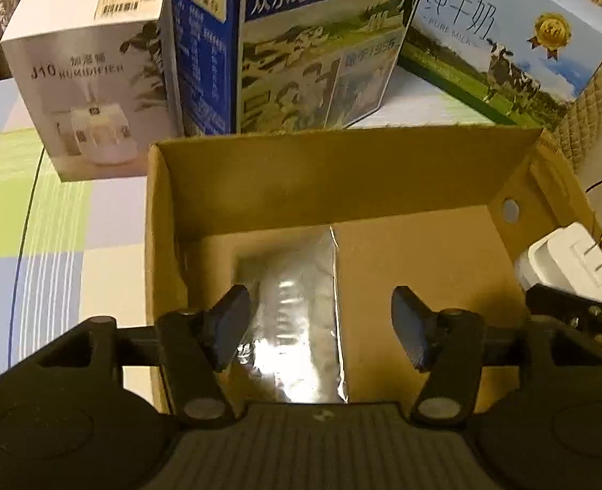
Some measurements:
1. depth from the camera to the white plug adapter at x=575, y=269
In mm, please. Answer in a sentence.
Looking through the camera, the white plug adapter at x=575, y=269 is about 191 millimeters away.
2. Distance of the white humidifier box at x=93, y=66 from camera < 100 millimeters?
nope
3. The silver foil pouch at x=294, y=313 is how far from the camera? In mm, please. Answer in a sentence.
The silver foil pouch at x=294, y=313 appears at a camera distance of 330 millimeters.
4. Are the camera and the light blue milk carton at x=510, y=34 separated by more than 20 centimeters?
yep
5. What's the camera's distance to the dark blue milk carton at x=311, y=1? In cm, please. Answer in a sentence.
Looking through the camera, the dark blue milk carton at x=311, y=1 is about 24.2 centimeters away.
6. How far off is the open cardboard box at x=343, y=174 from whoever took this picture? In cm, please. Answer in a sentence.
The estimated depth of the open cardboard box at x=343, y=174 from the camera is 30.5 centimeters.
